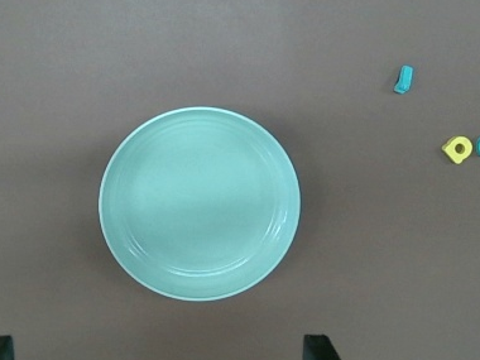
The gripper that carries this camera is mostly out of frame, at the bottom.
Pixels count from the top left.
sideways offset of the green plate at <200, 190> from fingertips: right: 19 mm
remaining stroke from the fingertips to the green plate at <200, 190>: 333 mm
